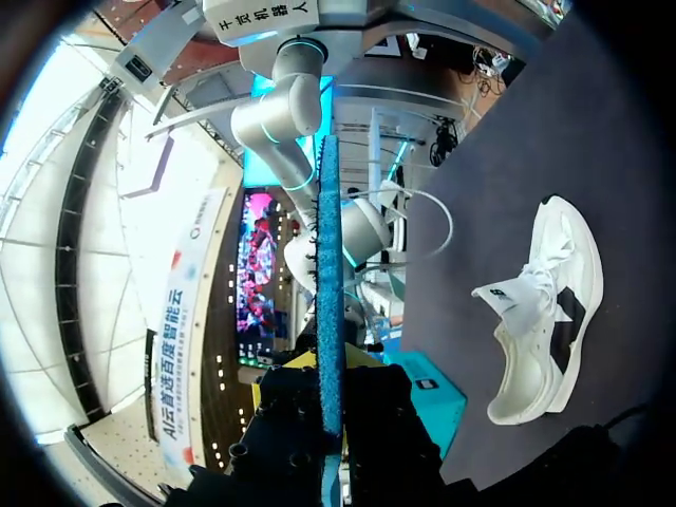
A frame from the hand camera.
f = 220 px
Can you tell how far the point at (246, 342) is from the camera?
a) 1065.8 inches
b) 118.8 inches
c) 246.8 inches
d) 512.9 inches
c) 246.8 inches

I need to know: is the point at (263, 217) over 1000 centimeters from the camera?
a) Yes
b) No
b) No

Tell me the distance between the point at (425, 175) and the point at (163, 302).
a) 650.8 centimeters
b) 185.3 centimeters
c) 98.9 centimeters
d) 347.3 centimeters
a) 650.8 centimeters

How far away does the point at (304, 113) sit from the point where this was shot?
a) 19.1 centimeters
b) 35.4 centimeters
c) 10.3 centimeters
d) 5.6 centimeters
b) 35.4 centimeters

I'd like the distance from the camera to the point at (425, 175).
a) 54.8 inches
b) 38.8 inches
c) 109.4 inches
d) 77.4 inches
c) 109.4 inches

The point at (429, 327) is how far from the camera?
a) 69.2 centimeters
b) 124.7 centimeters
a) 69.2 centimeters

